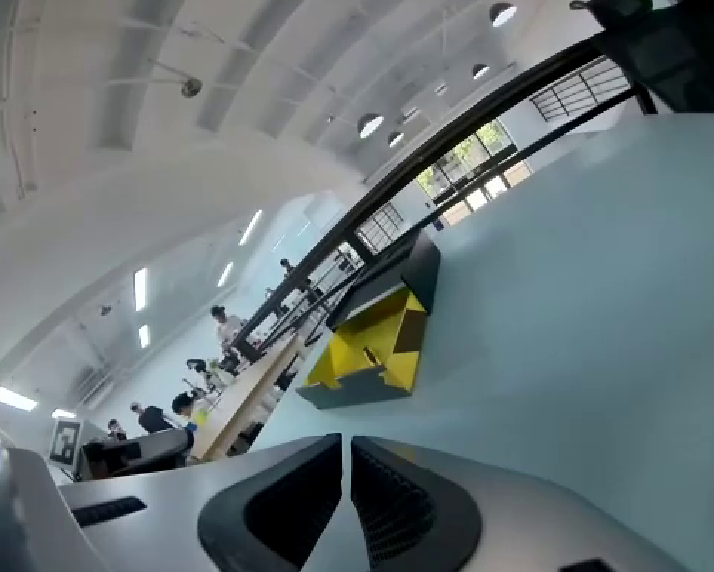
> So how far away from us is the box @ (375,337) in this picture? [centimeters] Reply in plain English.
The box @ (375,337) appears at a camera distance of 40.4 cm.
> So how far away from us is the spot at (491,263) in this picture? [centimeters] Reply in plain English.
The spot at (491,263) appears at a camera distance of 33.9 cm.
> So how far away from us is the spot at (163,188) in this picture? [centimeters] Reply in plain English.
The spot at (163,188) appears at a camera distance of 192.4 cm.
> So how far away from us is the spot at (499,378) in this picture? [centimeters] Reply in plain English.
The spot at (499,378) appears at a camera distance of 17.1 cm.
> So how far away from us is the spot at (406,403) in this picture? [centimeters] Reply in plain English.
The spot at (406,403) appears at a camera distance of 22.3 cm.
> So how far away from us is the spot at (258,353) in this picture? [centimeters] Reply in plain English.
The spot at (258,353) appears at a camera distance of 182.1 cm.
